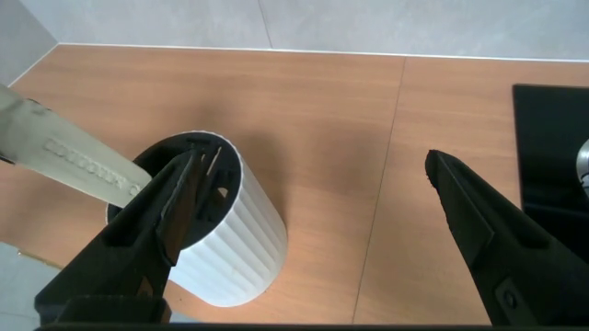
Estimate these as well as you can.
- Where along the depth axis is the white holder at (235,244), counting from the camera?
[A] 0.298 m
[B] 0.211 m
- A
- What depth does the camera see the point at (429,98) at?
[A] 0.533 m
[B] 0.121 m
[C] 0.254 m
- A
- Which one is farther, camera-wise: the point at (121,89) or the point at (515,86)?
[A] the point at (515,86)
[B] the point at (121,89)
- B
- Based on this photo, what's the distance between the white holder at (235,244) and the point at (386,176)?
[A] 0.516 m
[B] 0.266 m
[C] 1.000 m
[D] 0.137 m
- B
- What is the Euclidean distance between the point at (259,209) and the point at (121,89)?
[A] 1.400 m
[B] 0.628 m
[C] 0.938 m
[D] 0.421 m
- B
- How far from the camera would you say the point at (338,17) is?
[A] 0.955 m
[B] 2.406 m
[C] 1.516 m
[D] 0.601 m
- D
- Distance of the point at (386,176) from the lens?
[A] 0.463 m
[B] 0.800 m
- A
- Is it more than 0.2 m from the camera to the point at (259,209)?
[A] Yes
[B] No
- A
